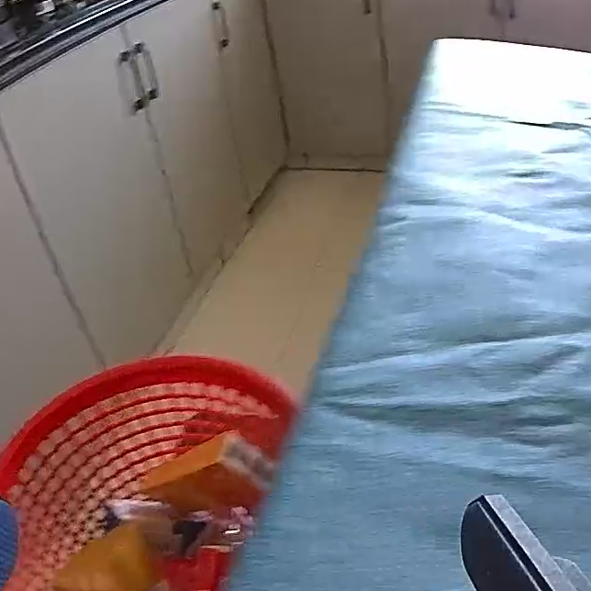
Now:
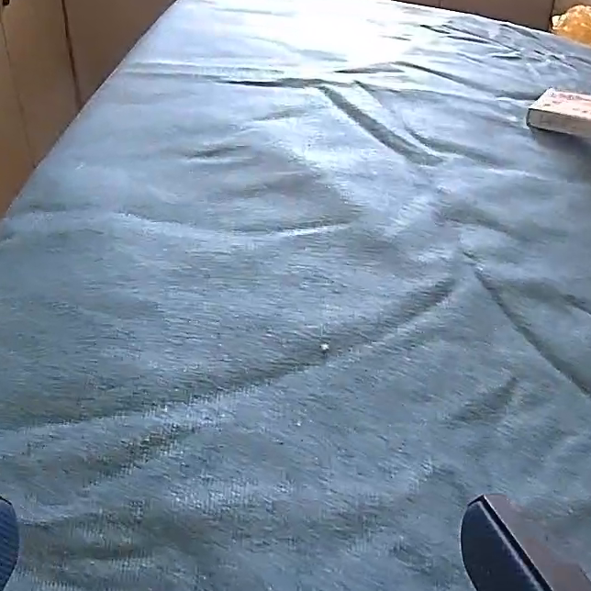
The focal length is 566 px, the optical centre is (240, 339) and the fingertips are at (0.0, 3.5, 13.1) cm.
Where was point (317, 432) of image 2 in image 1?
out of view
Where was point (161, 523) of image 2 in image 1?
[576, 402]
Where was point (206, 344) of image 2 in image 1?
[573, 298]
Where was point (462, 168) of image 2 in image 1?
out of view
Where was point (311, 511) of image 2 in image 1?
out of view
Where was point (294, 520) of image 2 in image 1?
out of view
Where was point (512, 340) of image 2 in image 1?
out of view
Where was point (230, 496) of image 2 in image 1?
out of view
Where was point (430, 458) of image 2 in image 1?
out of view
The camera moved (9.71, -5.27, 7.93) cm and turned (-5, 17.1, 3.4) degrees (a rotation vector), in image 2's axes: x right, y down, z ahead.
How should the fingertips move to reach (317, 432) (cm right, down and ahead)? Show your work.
In image 1: out of view, so can't triangulate
Depth ≈ 18.0 cm
Right of the camera = (x - centre x) × depth / focal length = (317 - 240) × 18.0 / 566 = 2.4 cm
Down from the camera = (y - centre y) × depth / focal length = (432 - 339) × 18.0 / 566 = 3.0 cm
From the fingertips = (right, down, depth) - fingertips = (2.4, 3.0, 18.0) - (0.0, 3.5, 13.1) = (2.4, -0.5, 4.9) cm
Between the fingers? no
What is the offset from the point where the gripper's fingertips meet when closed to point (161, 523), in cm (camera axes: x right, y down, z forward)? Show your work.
In image 1: (576, 402)
Lens distortion: too large to triangulate
Depth ≈ 15.8 cm
Right of the camera ≈ -2.3 cm
Down from the camera ≈ 5.4 cm
From the fingertips = (right, down, depth) - fingertips = (-2.3, 5.4, 15.8) - (0.0, 3.5, 13.1) = (-2.3, 1.9, 2.7) cm
Between the fingers? no
